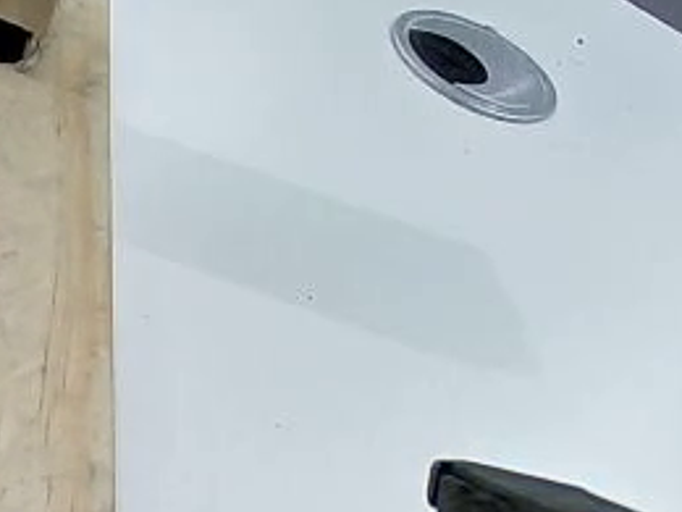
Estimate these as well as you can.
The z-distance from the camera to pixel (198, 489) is 15 cm.
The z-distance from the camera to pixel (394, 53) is 31 cm.
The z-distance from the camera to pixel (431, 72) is 31 cm.
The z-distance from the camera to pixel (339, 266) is 22 cm.
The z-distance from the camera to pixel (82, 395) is 12 cm.
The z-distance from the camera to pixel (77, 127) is 16 cm.
